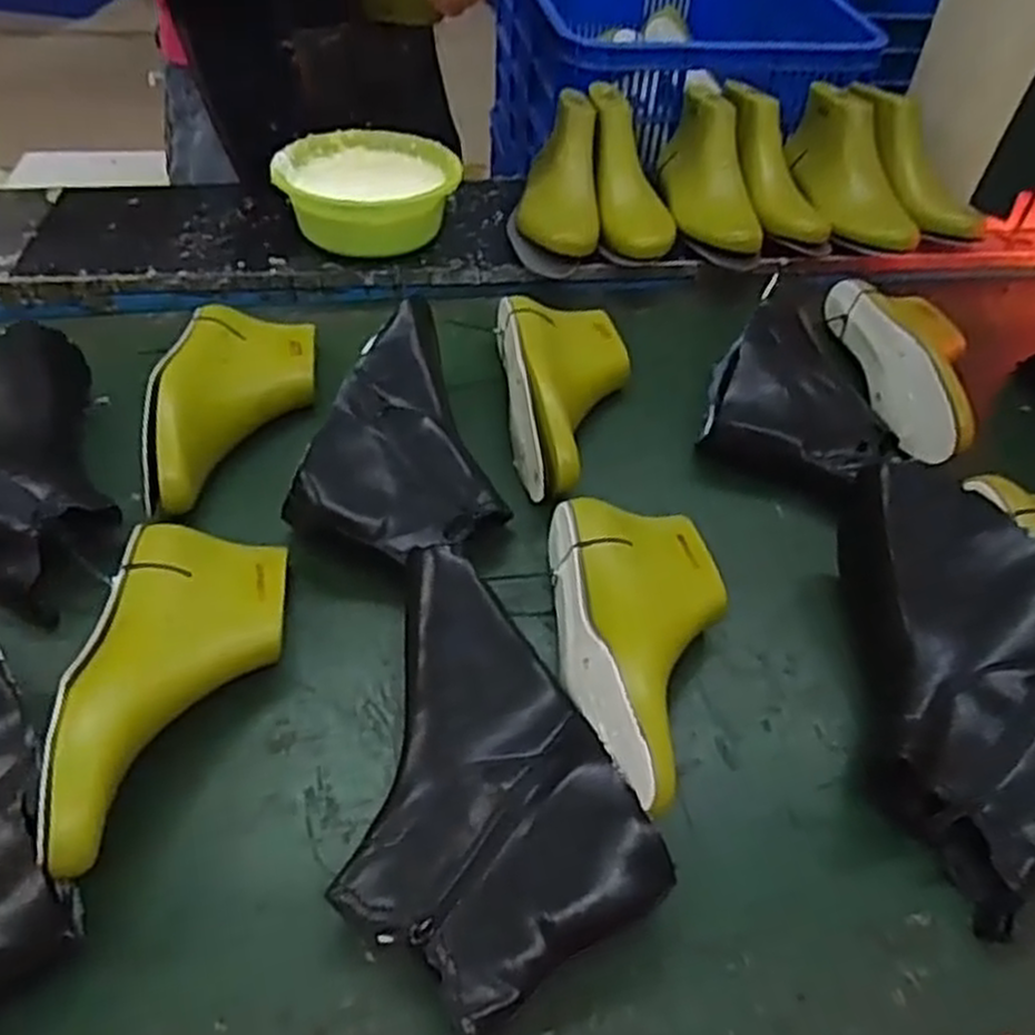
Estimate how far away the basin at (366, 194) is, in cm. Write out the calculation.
Edge pixels: (269, 177), (462, 177)
True size ≈ 21.0 cm
Apparent size = 462 - 269 = 193 px
Focal length ≈ 870 px
Depth = focal length × true size / apparent size = 870 × 21.0 / 193 = 94.7 cm
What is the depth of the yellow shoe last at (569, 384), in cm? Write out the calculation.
Edge pixels: (526, 296), (555, 498)
True size ≈ 17.9 cm
Apparent size = √((555 - 526)² + (498 - 296)²) = 204 px
Depth = focal length × true size / apparent size = 870 × 17.9 / 204 = 76.3 cm
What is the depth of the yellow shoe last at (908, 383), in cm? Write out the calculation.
Edge pixels: (845, 279), (944, 463)
True size ≈ 19.9 cm
Apparent size = √((944 - 845)² + (463 - 279)²) = 209 px
Depth = focal length × true size / apparent size = 870 × 19.9 / 209 = 82.8 cm
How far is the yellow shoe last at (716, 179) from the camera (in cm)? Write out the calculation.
Edge pixels: (688, 82), (726, 254)
True size ≈ 20.2 cm
Apparent size = √((726 - 688)² + (254 - 82)²) = 176 px
Depth = focal length × true size / apparent size = 870 × 20.2 / 176 = 99.9 cm
